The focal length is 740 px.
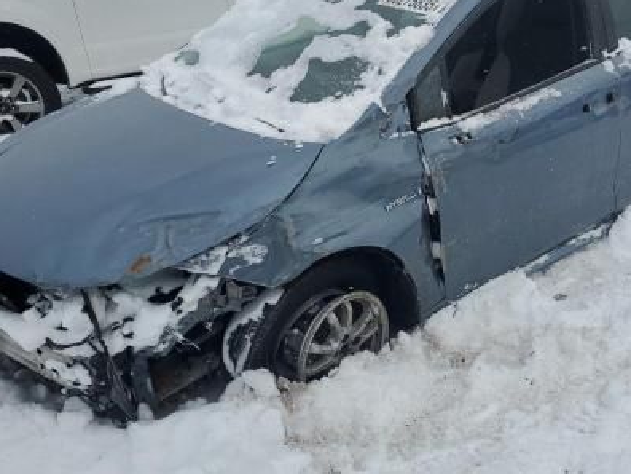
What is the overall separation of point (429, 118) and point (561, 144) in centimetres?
71

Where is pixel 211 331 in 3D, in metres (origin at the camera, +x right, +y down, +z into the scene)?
(-0.37, 0.33, 2.67)

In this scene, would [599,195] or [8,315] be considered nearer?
[8,315]

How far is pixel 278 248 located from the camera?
259 centimetres

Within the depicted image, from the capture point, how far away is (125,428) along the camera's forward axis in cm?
276

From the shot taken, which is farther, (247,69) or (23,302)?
(247,69)

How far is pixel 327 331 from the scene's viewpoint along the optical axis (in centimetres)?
289

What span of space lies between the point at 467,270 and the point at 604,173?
3.08 ft

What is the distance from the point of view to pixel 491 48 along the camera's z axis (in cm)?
309

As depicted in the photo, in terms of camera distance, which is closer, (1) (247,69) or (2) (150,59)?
(1) (247,69)

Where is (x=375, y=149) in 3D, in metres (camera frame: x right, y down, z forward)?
(0.23, -0.33, 2.78)

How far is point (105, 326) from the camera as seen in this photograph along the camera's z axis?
2.51 meters

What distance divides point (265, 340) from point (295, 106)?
0.95 metres

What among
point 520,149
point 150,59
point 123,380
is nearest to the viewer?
point 123,380

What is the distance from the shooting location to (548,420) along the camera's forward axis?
8.79 ft

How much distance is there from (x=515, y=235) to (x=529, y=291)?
0.94ft

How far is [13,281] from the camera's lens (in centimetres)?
294

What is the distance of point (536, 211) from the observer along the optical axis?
10.6ft

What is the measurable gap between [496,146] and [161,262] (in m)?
1.43

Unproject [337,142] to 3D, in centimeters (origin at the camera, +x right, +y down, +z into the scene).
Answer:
(8, -35, 274)

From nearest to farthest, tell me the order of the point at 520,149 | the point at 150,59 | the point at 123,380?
1. the point at 123,380
2. the point at 520,149
3. the point at 150,59

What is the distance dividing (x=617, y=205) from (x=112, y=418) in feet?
8.37

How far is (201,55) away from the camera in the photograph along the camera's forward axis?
3762mm
